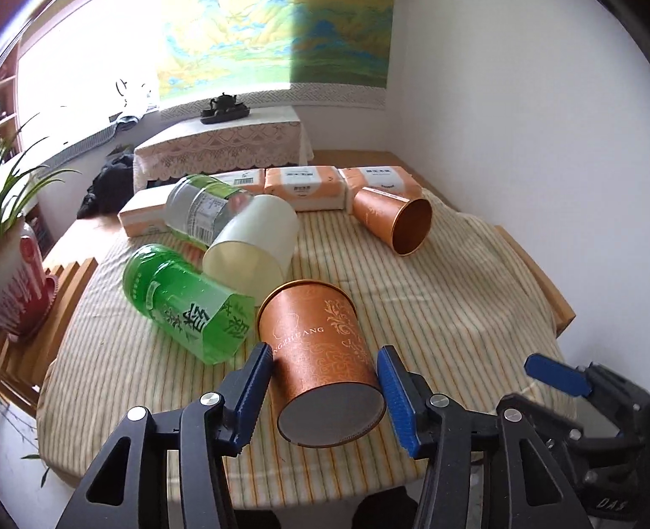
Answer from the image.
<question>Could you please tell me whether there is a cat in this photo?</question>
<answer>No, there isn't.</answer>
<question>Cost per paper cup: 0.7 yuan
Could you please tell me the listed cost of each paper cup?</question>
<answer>Each paper cup costs 0.7 yuan.</answer>
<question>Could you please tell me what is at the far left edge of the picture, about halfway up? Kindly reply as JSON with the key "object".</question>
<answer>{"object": "potted plant"}</answer>
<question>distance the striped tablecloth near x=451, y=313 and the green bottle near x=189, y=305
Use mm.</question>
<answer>238 mm</answer>
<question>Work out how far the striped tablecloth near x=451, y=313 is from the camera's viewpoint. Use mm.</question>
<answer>240 mm</answer>
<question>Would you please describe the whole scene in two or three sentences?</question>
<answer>A robot's black and blue grippers reach toward a table covered with a striped cloth, where paper cups and plastic bottles are lying on their sides. Orange and white packages are lined up along the back of the table. Behind it are a lace-covered stand with a small dark teapot-shaped item, a bright window and a colorful picture.</answer>
